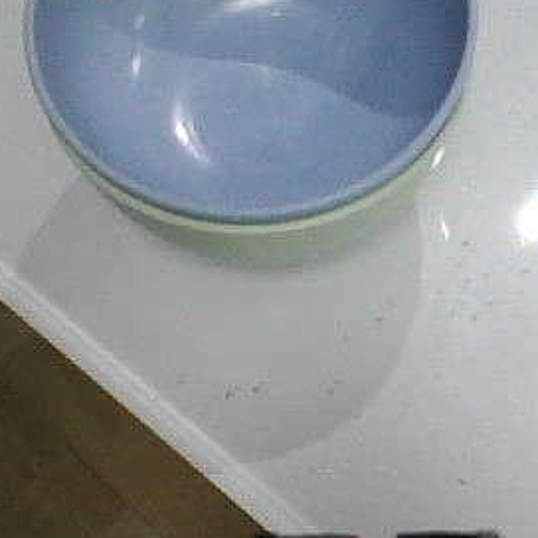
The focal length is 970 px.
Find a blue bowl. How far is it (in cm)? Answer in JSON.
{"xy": [250, 56], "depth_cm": 36.1}
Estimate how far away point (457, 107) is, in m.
0.296
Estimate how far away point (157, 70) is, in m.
0.350
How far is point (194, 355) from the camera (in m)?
0.329
